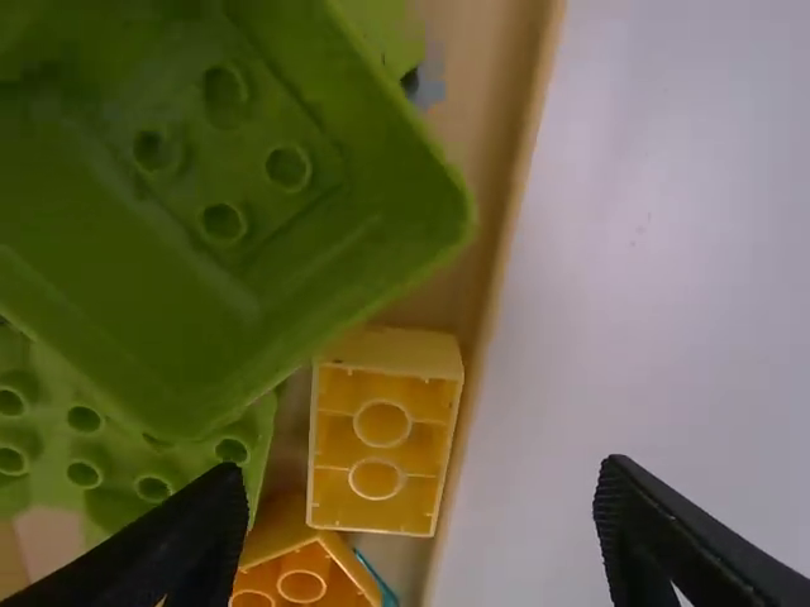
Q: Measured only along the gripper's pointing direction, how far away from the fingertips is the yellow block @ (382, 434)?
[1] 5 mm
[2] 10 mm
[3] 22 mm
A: 3
